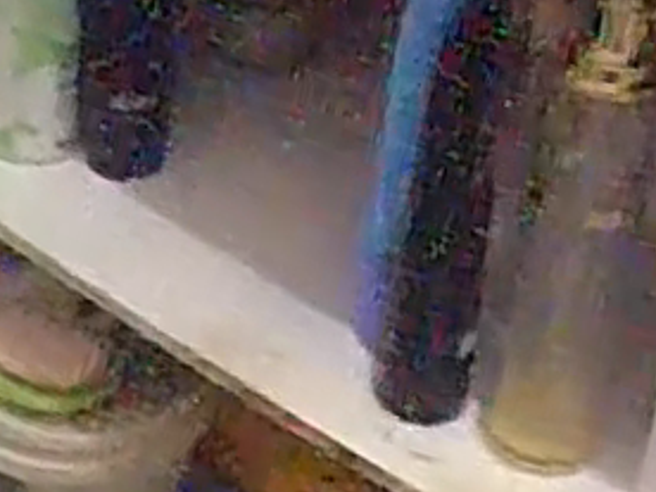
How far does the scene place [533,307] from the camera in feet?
2.18

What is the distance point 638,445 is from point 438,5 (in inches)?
8.78

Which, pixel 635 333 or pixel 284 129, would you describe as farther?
pixel 284 129

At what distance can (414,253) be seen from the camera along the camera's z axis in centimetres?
68.2

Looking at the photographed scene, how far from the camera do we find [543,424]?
683 millimetres

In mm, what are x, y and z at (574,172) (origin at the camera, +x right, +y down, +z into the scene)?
(110, -33, 626)

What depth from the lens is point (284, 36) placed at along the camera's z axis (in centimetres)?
85.5

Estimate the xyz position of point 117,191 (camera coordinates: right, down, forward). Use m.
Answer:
(-0.126, -0.033, 0.855)

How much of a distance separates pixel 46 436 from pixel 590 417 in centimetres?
37.1

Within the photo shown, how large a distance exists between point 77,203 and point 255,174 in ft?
0.36

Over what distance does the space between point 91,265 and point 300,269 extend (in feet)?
0.42

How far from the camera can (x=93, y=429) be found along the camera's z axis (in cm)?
88.9

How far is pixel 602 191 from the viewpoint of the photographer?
62.3cm

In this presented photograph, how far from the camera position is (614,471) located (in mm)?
671

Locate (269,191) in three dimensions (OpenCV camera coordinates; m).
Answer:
(-0.036, -0.034, 0.880)

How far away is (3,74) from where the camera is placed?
0.81m

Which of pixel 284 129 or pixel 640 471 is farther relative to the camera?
pixel 284 129

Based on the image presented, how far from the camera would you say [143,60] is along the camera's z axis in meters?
0.83

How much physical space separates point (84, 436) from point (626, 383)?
1.228ft

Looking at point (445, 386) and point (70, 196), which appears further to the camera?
point (70, 196)

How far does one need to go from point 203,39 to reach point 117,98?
0.06m
